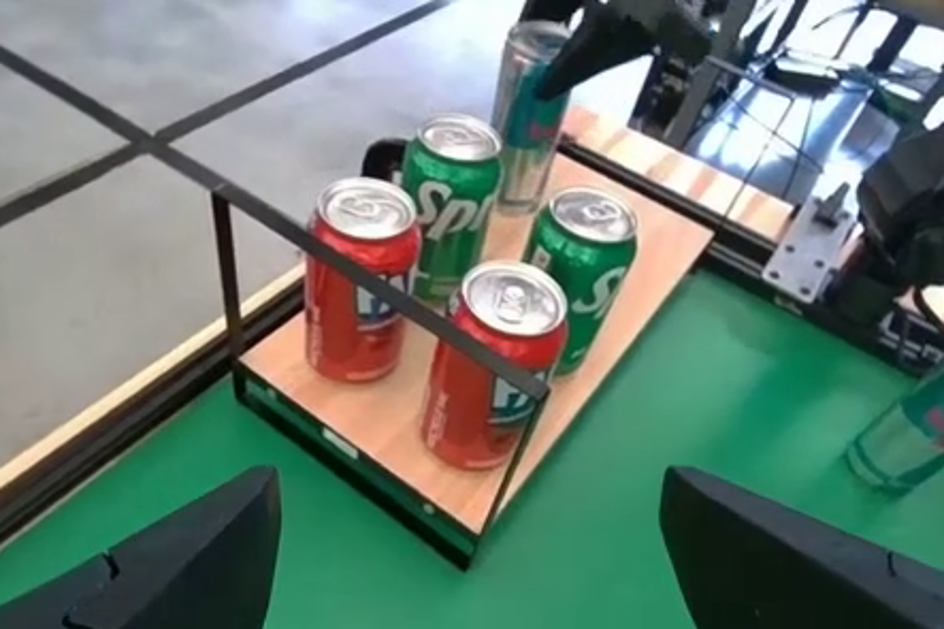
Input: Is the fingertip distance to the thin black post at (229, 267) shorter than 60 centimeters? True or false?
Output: true
